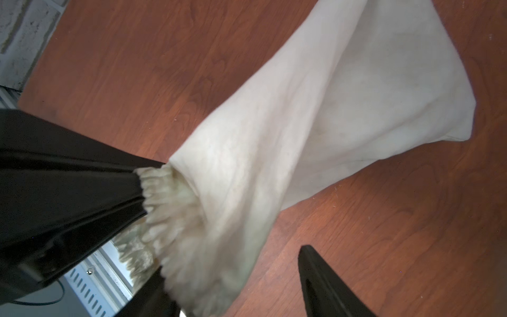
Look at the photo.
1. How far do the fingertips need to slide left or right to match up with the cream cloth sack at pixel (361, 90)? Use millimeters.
Close to 85 mm right.
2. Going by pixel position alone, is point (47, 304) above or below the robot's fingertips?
In the photo, point (47, 304) is below the robot's fingertips.
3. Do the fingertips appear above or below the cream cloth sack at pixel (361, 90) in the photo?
The fingertips appear below the cream cloth sack at pixel (361, 90) in the photo.
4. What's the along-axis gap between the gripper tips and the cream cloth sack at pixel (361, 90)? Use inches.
About 3.0 in.
